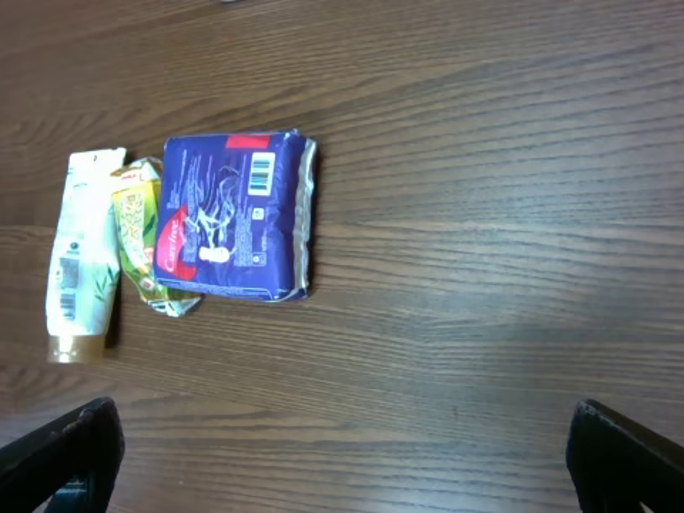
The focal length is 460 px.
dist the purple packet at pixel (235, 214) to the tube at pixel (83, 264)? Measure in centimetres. 19.4 centimetres
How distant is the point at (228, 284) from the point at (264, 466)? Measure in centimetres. 17.0 centimetres
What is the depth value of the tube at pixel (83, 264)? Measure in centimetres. 44.4 centimetres
